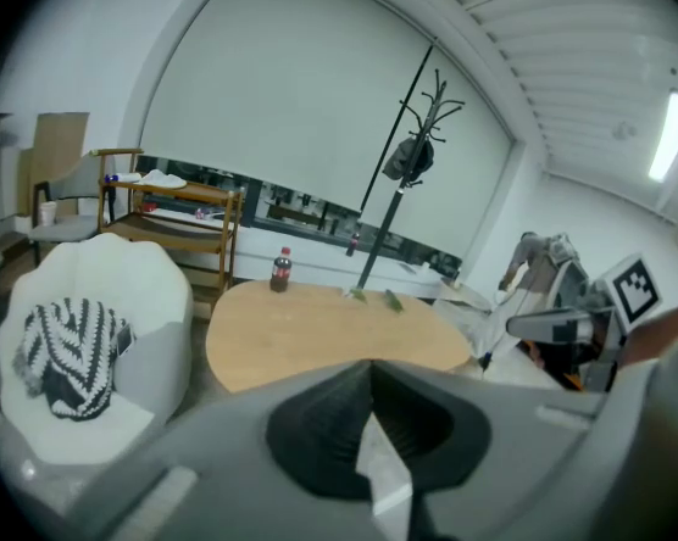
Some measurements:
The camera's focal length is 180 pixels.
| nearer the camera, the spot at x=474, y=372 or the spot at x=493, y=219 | The spot at x=474, y=372. |
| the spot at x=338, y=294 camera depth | 743 millimeters. |
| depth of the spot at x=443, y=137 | 1271 millimeters. |
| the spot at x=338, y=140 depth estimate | 1124 millimeters. |
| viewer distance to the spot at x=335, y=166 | 1212 millimeters. |
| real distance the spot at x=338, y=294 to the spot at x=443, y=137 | 1690 millimeters. |
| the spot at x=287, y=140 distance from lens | 1040 millimeters. |
